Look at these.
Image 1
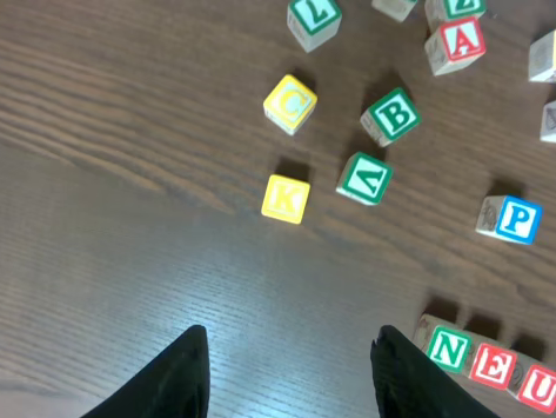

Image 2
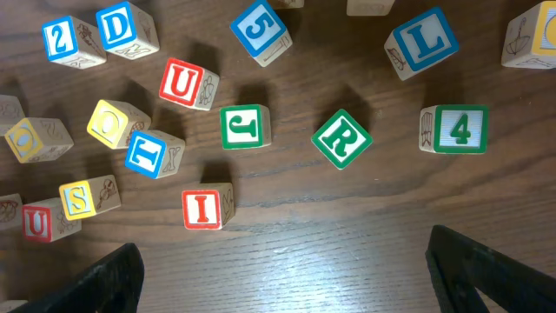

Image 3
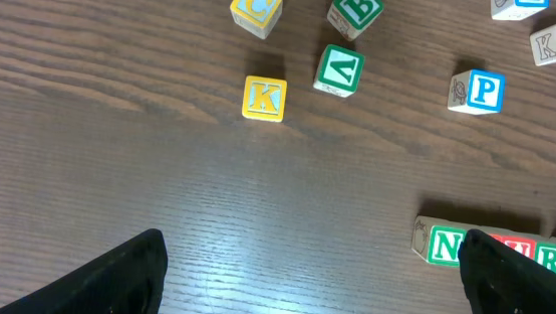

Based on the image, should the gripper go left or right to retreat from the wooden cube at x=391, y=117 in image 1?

left

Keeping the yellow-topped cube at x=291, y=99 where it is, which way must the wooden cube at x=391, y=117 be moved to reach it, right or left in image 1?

left

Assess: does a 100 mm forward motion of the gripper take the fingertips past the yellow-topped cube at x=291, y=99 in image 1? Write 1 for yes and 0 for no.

0

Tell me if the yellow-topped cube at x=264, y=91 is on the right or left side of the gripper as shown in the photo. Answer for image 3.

left

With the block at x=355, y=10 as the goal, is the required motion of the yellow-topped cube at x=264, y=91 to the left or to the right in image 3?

right

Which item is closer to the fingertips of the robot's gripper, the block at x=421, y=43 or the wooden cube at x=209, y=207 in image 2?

the wooden cube

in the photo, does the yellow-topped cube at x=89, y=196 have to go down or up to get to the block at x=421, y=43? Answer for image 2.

up

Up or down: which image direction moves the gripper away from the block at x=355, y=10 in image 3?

down

